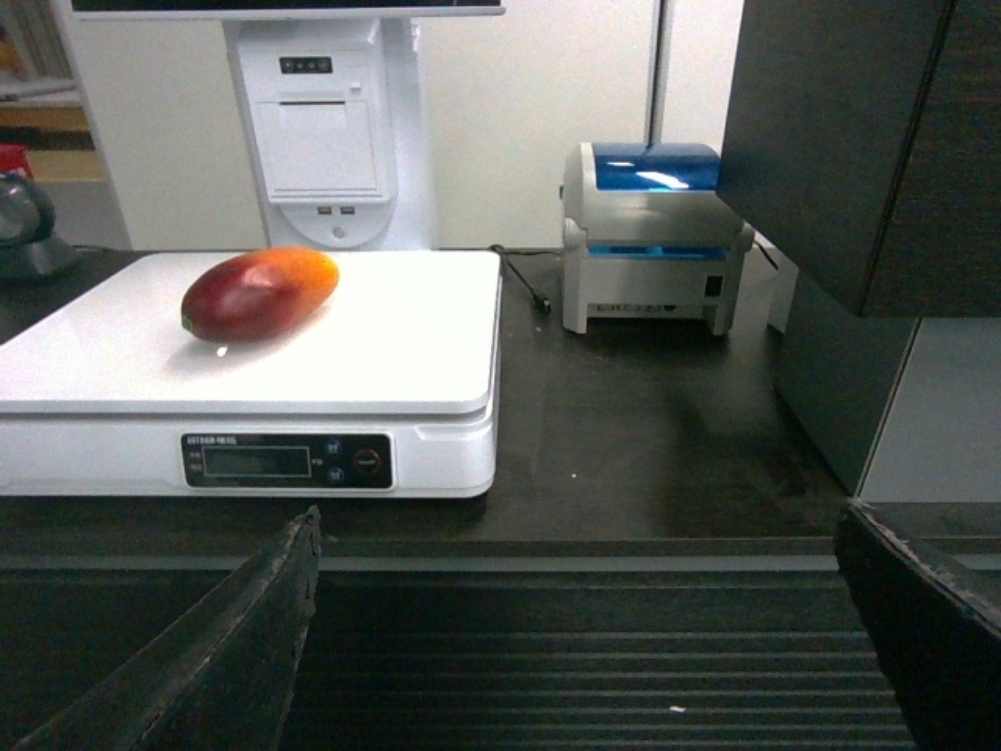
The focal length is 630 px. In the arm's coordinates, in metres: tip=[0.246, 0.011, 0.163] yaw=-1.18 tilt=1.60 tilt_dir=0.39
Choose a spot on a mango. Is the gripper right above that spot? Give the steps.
Mango: pixel (258, 293)
Going straight down, the gripper lands: below the picture
Error right in the picture ≈ -0.184 m
Error up in the picture ≈ 0.317 m
Picture right, in the arm's axes = (cos(yaw), sin(yaw)) = (cos(-1.18), sin(-1.18)) = (0.381, -0.925)
Picture up, in the arm's axes = (-sin(yaw), cos(yaw)) = (0.925, 0.381)
Move = error right * picture right + error up * picture up = -0.184 * (0.381, -0.925) + 0.317 * (0.925, 0.381) = (0.223, 0.291) m
New position = tip + move = (0.246, 0.011) + (0.223, 0.291) = (0.469, 0.302) m
Distance to move = sqrt(0.223^2 + 0.291^2) = 0.367 m
Lined up (within 0.02 m)? 0.367 >= 0.02, so no
